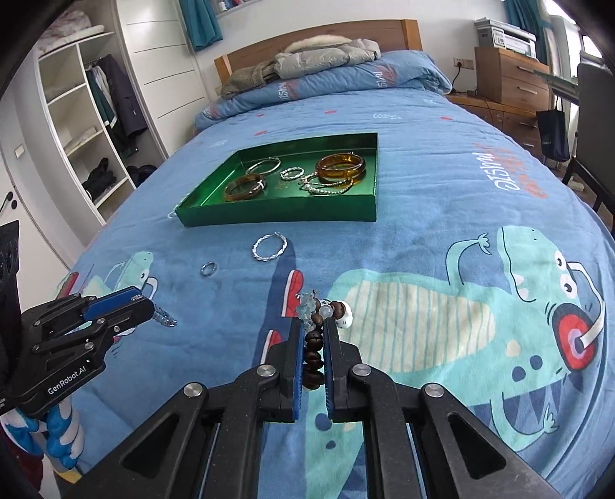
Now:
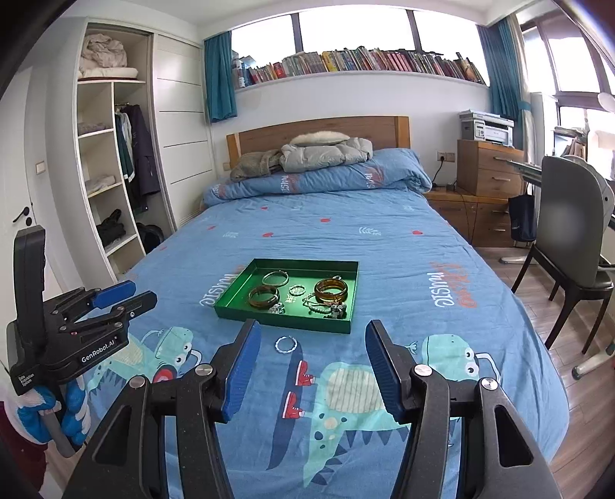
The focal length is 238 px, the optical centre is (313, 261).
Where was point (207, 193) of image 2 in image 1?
[198, 116]
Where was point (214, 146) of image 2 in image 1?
[203, 74]
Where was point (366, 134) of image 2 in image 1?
[371, 37]
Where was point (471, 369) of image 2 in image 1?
[568, 286]
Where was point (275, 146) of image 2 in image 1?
[268, 58]
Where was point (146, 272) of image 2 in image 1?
[126, 205]
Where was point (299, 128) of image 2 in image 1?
[294, 37]
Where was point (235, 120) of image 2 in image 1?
[222, 43]
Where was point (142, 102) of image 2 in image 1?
[113, 50]
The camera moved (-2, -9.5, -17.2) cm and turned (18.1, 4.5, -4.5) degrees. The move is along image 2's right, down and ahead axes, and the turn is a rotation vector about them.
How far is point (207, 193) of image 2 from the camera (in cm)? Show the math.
In image 1: (198, 116)
Lens distortion: too large to triangulate
Estimated depth ≈ 157.2 cm
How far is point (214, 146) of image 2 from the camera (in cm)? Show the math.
In image 1: (203, 74)
Lens distortion: too large to triangulate
Estimated depth ≈ 196.1 cm
